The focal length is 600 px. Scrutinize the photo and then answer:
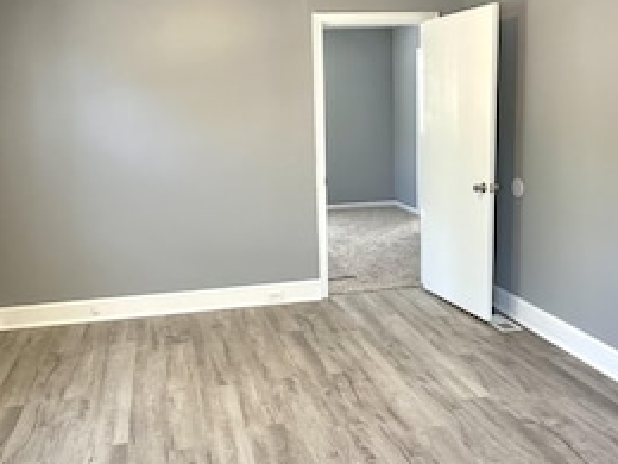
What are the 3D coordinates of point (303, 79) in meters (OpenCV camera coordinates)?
(-0.06, -1.11, 4.22)

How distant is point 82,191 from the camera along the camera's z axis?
401 centimetres

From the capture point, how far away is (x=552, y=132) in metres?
3.59

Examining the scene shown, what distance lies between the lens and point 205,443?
2.68m

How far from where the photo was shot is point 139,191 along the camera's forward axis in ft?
13.4

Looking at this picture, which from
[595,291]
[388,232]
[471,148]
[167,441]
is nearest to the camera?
[167,441]

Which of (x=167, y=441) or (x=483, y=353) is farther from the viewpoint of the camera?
(x=483, y=353)

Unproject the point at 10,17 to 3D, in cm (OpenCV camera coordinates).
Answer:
(-194, -139, 368)

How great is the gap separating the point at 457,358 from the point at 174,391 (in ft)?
5.27

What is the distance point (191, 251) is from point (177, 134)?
84 centimetres

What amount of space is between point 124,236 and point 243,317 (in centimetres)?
101

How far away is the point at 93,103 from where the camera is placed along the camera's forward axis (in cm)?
390

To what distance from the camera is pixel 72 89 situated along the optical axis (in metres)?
3.85

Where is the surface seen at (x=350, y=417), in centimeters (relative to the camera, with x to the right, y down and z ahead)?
(18, 86, 289)

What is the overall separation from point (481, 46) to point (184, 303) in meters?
2.68

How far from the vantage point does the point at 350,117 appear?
8294 millimetres

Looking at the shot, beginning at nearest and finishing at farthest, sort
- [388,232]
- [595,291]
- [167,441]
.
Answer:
[167,441] → [595,291] → [388,232]

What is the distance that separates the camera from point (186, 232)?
13.9 feet

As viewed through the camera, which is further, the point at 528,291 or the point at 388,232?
the point at 388,232

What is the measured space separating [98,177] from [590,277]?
10.2ft

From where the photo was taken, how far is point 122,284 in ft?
13.8

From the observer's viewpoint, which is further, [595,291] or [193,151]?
[193,151]

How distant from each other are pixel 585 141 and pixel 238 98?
221cm
